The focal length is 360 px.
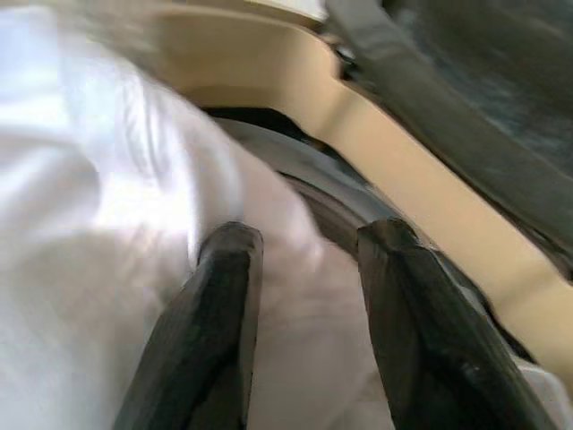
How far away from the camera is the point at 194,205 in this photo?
0.295ft

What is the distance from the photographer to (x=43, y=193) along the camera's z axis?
0.09 meters

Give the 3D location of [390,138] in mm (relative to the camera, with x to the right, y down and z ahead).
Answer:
(104, -70, 357)

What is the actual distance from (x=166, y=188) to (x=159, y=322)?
0.04m

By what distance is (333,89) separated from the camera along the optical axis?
0.37 metres

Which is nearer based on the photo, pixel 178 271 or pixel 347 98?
pixel 178 271

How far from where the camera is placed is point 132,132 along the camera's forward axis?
0.304 ft

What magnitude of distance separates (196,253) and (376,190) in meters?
0.32

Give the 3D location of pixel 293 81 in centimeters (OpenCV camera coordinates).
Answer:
(0.9, -13.2, 37.6)

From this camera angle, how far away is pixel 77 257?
0.266ft

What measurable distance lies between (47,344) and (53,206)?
3.6cm

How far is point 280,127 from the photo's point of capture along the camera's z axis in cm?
38.6

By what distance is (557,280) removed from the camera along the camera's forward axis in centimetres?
29.4

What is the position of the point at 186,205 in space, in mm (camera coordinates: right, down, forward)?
(-24, -1, 90)

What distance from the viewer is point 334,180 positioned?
370mm

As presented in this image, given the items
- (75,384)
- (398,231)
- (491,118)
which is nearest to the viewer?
(75,384)

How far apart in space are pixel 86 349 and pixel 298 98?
0.35 m

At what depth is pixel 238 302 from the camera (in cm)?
6.2

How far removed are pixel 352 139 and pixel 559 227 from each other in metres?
0.20

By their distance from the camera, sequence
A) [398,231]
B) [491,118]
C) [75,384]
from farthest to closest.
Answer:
1. [491,118]
2. [398,231]
3. [75,384]

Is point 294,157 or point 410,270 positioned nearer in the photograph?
point 410,270

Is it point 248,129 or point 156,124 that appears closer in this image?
point 156,124

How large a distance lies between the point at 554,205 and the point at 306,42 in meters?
0.26
